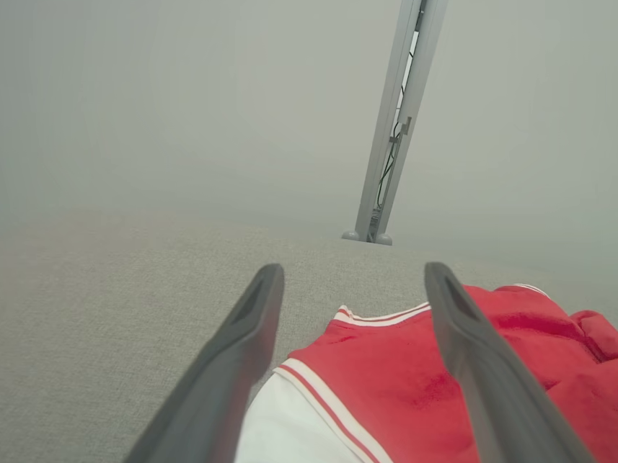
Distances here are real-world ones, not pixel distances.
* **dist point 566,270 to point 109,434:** 91.4 cm
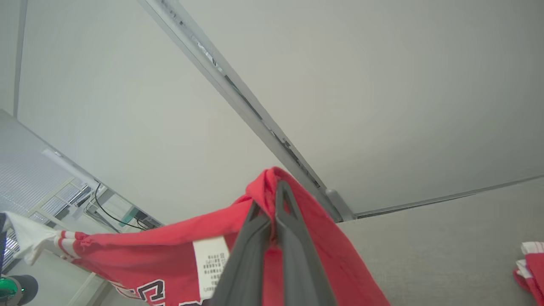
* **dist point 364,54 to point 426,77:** 14.2 cm
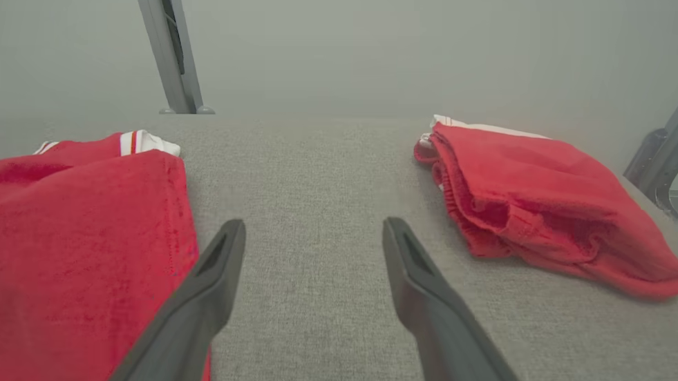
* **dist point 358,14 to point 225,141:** 38.4 cm
